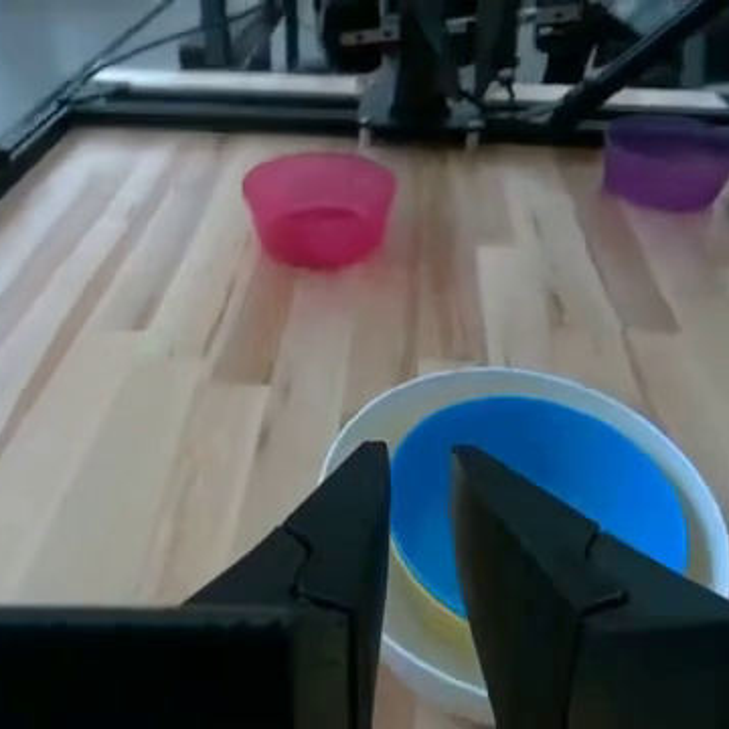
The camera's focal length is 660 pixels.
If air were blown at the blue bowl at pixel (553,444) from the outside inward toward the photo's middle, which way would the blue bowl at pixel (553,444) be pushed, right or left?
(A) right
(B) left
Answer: (B)
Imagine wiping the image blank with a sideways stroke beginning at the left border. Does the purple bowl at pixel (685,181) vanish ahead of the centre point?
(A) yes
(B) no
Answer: (B)
